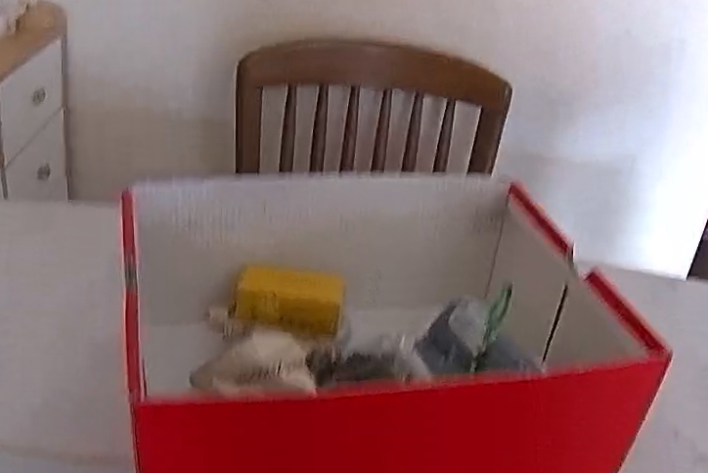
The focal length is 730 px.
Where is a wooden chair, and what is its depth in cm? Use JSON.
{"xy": [373, 67], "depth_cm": 114.6}
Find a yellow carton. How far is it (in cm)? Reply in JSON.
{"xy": [287, 294], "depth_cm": 47.7}
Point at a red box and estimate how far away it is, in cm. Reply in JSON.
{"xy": [385, 448], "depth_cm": 34.5}
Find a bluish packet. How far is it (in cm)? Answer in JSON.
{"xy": [464, 328], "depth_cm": 45.2}
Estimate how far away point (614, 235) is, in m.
1.45
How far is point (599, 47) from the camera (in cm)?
121.0
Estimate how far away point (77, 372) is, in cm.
45.9
